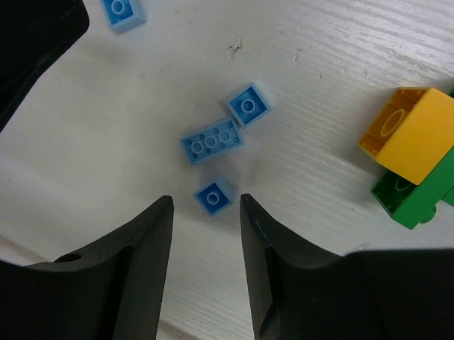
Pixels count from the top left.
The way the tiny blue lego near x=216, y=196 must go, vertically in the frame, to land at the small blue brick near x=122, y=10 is up.
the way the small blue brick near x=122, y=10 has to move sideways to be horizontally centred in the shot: right.
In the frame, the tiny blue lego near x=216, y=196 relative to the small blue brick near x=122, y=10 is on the right.
